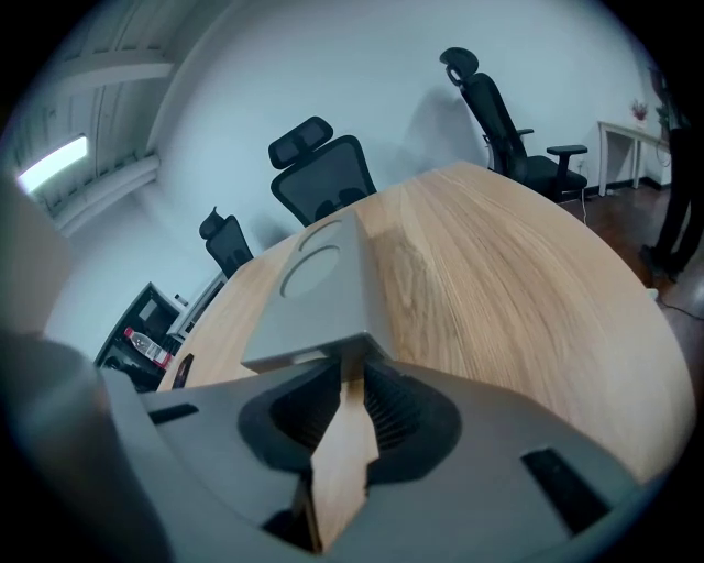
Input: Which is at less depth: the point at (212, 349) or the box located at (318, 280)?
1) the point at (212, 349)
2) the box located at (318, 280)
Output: 2)
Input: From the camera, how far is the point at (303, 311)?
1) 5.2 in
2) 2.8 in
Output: 1)
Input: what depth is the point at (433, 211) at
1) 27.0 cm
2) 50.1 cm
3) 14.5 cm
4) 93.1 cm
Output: 1)
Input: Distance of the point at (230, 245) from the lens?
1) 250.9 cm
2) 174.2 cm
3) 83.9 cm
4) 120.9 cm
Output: 4)
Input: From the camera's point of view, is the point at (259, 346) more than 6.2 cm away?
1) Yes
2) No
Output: 1)
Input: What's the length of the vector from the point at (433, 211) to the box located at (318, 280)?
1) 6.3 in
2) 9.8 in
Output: 2)
